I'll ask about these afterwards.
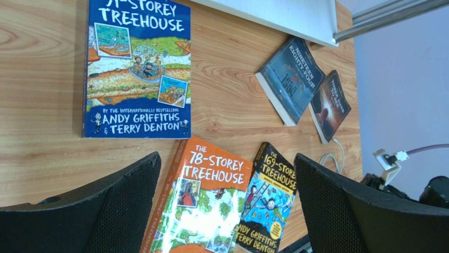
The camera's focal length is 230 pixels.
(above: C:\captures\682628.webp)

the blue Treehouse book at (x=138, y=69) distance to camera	28.8 cm
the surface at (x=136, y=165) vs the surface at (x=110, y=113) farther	the surface at (x=110, y=113)
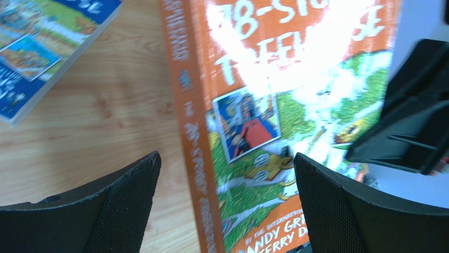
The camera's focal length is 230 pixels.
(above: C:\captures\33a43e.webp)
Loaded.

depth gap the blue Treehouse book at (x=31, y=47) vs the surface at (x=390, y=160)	5.3 cm
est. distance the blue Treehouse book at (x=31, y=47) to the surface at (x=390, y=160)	36.1 cm
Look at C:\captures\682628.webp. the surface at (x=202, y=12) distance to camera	39.4 cm
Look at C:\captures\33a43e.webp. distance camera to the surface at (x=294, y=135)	14.1 cm
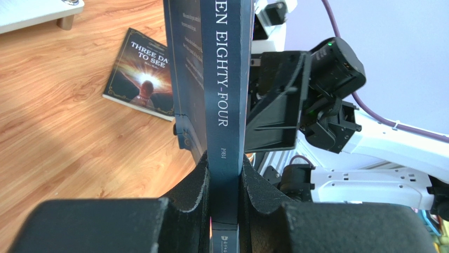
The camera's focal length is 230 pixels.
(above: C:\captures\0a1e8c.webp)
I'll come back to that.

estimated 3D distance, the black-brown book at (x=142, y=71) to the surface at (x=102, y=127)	16.3 cm
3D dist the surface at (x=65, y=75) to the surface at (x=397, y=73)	72.8 cm
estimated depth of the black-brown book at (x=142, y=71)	50.6 cm
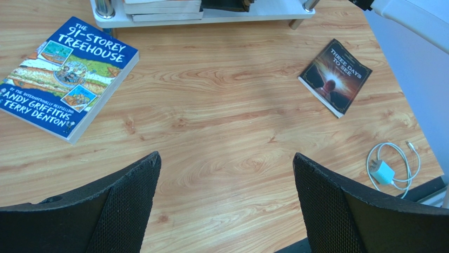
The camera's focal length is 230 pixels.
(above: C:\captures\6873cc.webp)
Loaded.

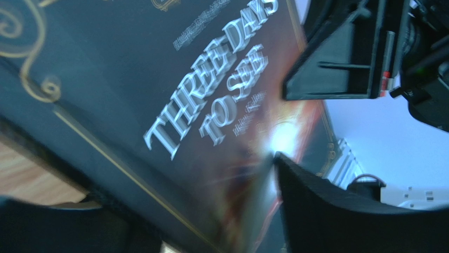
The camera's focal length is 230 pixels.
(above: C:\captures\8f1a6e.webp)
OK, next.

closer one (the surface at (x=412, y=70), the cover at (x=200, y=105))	the cover at (x=200, y=105)
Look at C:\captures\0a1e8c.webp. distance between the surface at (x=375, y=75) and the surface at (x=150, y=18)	61.0 cm
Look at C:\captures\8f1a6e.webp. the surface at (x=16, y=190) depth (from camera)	23.2 cm
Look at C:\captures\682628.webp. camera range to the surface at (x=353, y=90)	82.8 cm
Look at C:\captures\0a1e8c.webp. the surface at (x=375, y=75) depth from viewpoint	57.9 cm
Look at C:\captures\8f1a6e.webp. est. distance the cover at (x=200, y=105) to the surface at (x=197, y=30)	3.2 cm
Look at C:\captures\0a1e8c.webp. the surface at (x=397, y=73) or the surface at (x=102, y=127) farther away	the surface at (x=397, y=73)
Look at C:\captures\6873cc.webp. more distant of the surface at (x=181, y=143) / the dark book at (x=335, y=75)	the dark book at (x=335, y=75)
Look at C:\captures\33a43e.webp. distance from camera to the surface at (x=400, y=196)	75.9 cm
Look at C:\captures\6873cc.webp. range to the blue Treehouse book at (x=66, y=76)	37.0 cm
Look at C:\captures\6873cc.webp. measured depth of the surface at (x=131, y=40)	45.6 cm
